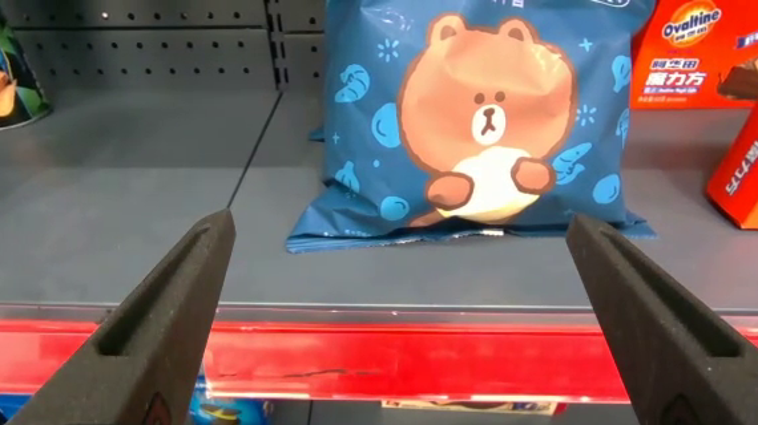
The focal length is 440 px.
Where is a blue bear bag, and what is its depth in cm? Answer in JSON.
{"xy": [483, 120], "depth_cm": 20.9}
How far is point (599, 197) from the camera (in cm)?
23.2
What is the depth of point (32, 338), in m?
0.220
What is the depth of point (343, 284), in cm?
23.1
